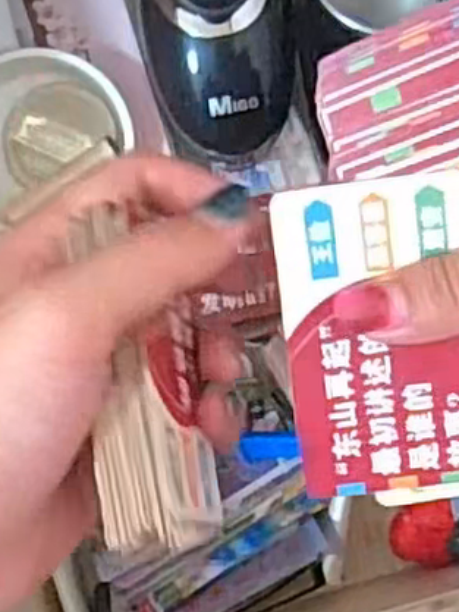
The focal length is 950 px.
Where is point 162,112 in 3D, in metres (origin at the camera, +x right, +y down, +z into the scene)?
(-0.026, -0.075, 0.371)

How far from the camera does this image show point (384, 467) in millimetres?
250

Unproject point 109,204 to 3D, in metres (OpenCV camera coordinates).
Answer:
(-0.030, -0.025, 0.233)

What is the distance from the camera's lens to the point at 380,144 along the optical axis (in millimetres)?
240

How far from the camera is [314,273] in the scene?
9.55 inches

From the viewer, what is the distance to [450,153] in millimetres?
236

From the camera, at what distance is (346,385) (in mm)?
247

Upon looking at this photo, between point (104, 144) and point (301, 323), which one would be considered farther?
point (104, 144)

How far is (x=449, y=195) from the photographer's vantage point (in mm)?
237

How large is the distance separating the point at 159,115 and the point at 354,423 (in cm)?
17.7

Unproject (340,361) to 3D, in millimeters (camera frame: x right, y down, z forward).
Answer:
(29, 14, 246)

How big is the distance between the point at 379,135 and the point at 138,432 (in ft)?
0.310

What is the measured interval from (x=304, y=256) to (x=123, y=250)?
51 mm

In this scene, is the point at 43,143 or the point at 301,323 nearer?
the point at 301,323

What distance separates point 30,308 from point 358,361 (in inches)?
3.49

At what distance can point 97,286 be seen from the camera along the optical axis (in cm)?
20.9

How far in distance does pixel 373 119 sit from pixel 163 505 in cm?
10.8

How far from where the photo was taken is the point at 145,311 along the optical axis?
0.218 meters

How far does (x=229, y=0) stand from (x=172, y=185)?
0.111 meters

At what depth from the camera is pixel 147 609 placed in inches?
13.61
